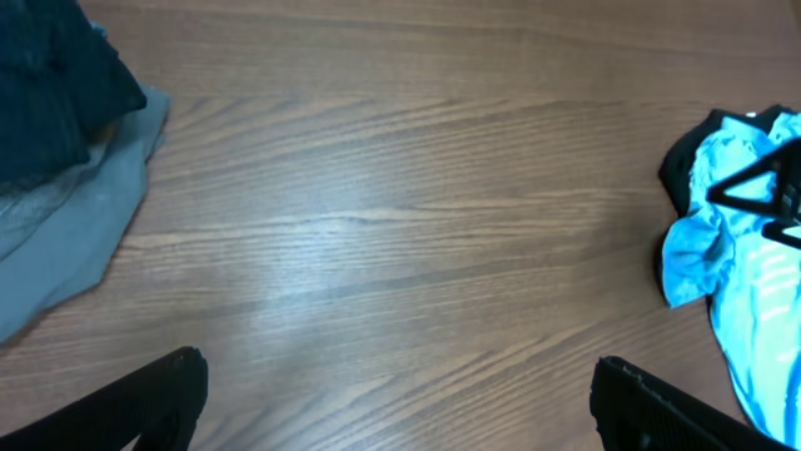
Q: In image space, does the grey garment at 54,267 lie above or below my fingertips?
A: Above.
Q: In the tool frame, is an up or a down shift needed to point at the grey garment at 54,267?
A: down
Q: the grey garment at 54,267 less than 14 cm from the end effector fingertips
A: No.
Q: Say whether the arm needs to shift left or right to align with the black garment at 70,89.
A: left
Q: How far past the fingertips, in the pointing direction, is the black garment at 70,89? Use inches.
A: 6.8
